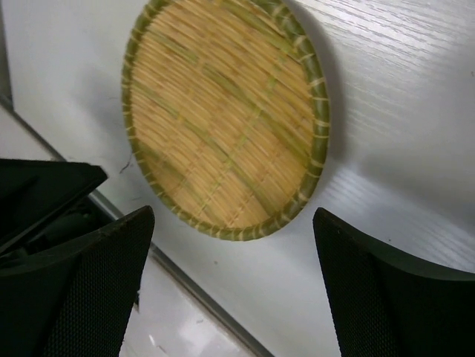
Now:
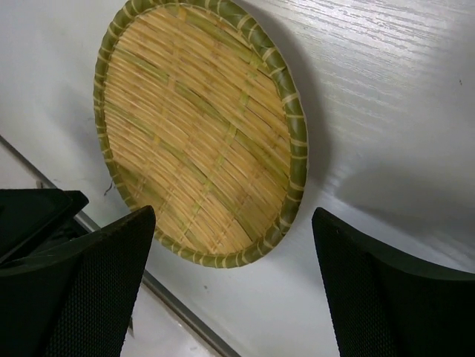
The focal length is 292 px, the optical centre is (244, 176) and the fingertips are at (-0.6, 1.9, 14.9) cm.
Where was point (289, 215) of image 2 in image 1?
[309, 189]
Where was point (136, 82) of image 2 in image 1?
[165, 63]
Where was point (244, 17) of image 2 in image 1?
[279, 6]
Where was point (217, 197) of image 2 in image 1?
[237, 175]
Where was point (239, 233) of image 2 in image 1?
[256, 208]
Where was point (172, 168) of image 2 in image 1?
[194, 146]
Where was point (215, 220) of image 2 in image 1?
[234, 196]
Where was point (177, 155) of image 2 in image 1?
[199, 134]
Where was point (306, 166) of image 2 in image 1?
[327, 145]
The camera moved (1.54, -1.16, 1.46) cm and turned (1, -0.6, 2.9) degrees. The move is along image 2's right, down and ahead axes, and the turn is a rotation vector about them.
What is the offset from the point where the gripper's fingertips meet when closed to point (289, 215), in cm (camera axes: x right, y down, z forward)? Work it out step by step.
Match in image 1: (309, 189)
Lens distortion: small
Without the rotation = (309, 189) rotated by (-1, 0.6, -2.9) degrees = (313, 191)
Disparity in x = 313 − 289 = 24 px
Pixels from centre = 313 − 244 = 69 px
Depth = (focal length × move right − pixels from centre × move ahead) / disparity = (292 × 1.54 − 69 × 1.46) / 24 = (449.68 − 100.74) / 24 = 348.94 / 24 = 14.5 cm
Right of the camera = (x − centre x) × depth / focal length = (289 − 244) × 14.5 / 292 = 2.2 cm
Down from the camera = (y − centre y) × depth / focal length = (215 − 176) × 14.5 / 292 = 1.9 cm
Offset = (right, down, depth) − fingertips = (2.2, 1.9, 14.5) − (-0.6, 1.9, 14.9) = (2.8, 0.0, -0.4) cm
Between the fingers? maybe
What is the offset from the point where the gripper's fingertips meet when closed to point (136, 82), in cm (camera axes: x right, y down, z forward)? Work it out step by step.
Match in image 1: (165, 63)
Lens distortion: small
Without the rotation = (165, 63) rotated by (-1, 0.6, -2.9) degrees = (163, 73)
Disparity in x = 163 − 136 = 27 px
Pixels from centre = 163 − 244 = -81 px
Depth = (focal length × move right − pixels from centre × move ahead) / disparity = (292 × 1.54 − (-81) × 1.46) / 27 = (449.68 − (-118.26)) / 27 = 567.94 / 27 = 21.0 cm
Right of the camera = (x − centre x) × depth / focal length = (136 − 244) × 21.0 / 292 = -7.8 cm
Down from the camera = (y − centre y) × depth / focal length = (82 − 176) × 21.0 / 292 = -6.8 cm
Offset = (right, down, depth) − fingertips = (-7.8, -6.8, 21.0) − (-0.6, 1.9, 14.9) = (-7.2, -8.7, 6.1) cm
Between the fingers? no
